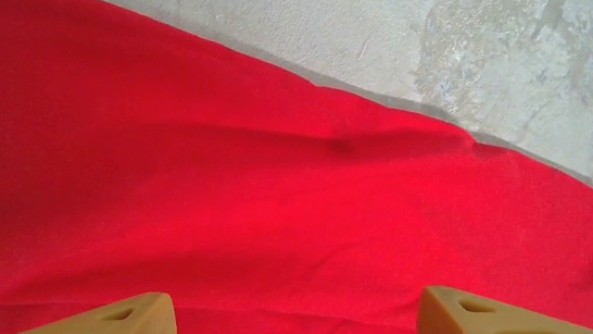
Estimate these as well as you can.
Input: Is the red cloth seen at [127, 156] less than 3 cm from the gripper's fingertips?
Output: nope
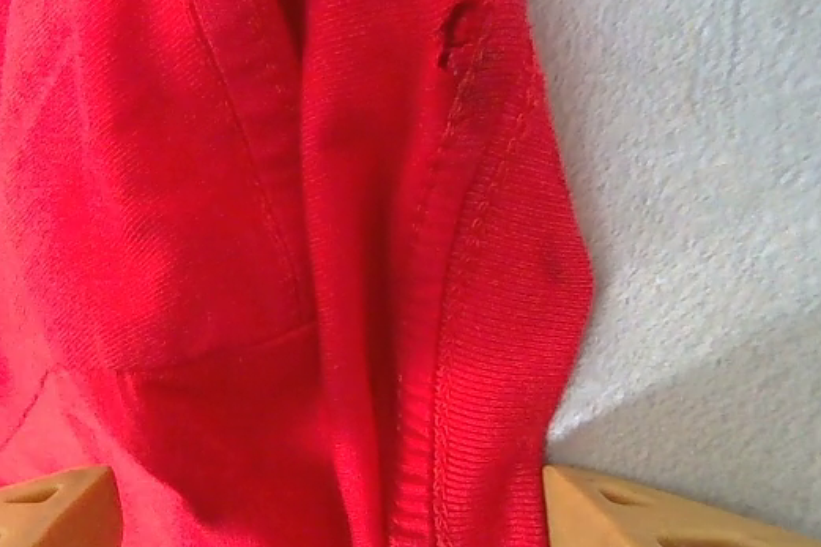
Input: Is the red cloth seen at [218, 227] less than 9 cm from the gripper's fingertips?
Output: yep
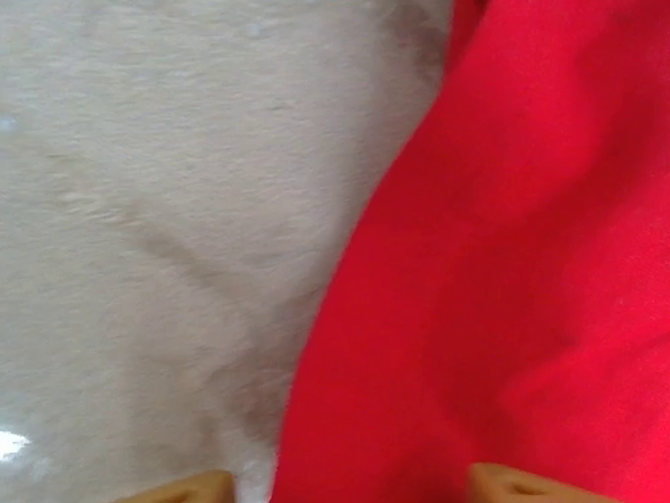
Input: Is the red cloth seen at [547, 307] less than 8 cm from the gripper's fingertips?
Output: yep
